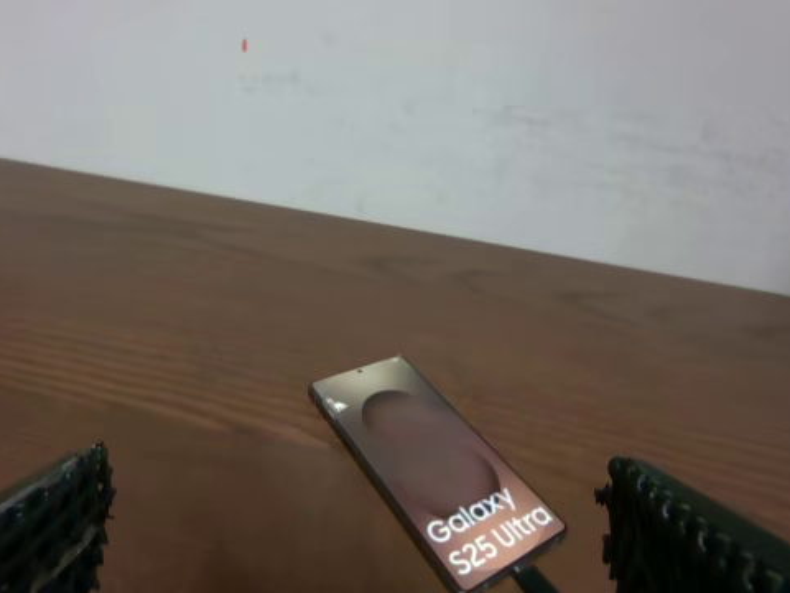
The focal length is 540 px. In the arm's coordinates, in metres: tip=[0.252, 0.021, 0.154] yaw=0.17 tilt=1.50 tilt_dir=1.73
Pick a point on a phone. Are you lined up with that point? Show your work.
Phone: pixel (478, 521)
Going straight down, the gripper lands: below the picture
Error right in the picture ≈ 0.081 m
Error up in the picture ≈ 0.119 m
Picture right, in the arm's axes = (cos(yaw), sin(yaw)) = (cos(0.17), sin(0.17)) = (0.986, 0.169)
Picture up, in the arm's axes = (-sin(yaw), cos(yaw)) = (-0.169, 0.986)
Move = error right · picture right + error up · picture up = 0.081 · (0.986, 0.169) + 0.119 · (-0.169, 0.986) = (0.060, 0.131) m
Target = tip + move = (0.252, 0.021) + (0.060, 0.131) = (0.312, 0.152) m
Distance to move = √(0.060² + 0.131²) = 0.144 m
Lined up (within 0.02 m)? 0.144 ≥ 0.02, so no
